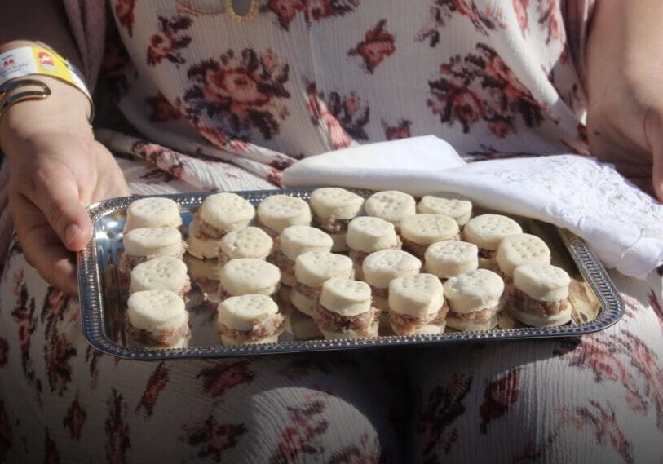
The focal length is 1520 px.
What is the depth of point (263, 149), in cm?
126.1
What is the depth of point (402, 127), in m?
1.293
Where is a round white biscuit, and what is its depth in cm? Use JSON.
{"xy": [474, 291], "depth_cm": 105.7}
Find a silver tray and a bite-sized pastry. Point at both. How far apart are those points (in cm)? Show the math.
Silver tray: pixel (201, 311), depth ≈ 108.5 cm
Bite-sized pastry: pixel (249, 320), depth ≈ 103.3 cm
Offset in the image plane ≈ 3.8 cm
Depth offset = 108.5 - 103.3 = 5.2 cm
Total distance = √(offset in the image plane² + depth offset²) = √(3.8² + 5.2²) = 6.4 cm
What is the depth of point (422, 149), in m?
1.239
